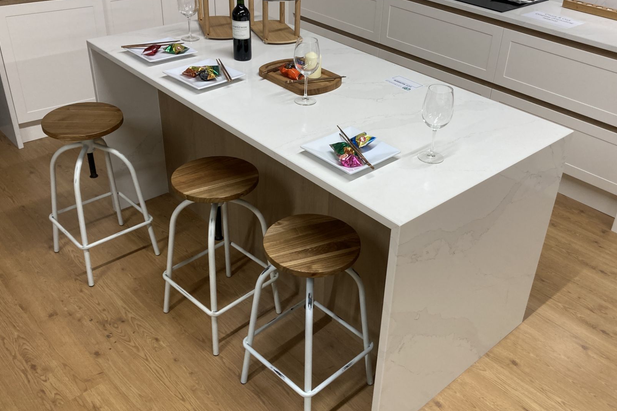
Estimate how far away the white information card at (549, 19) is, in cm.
357.8
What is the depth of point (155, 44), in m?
2.738
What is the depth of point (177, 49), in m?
2.670
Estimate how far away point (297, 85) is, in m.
2.443
